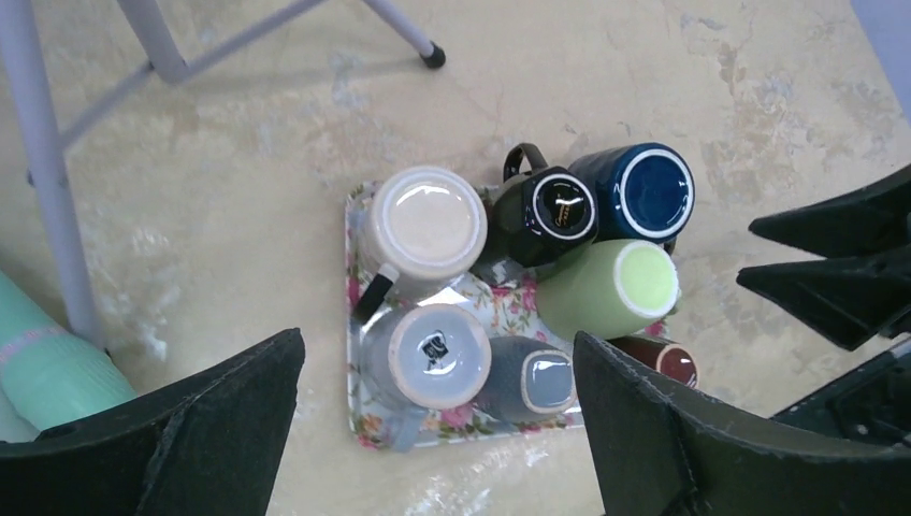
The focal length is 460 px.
Query: sideways move needed to align with the grey mug at (435, 355) in cm? Count right as positive.
Result: -0.9
Query: How far ahead, along the approach direction, is the grey mug at (435, 355) from the gripper fingers in cm?
Result: 7.1
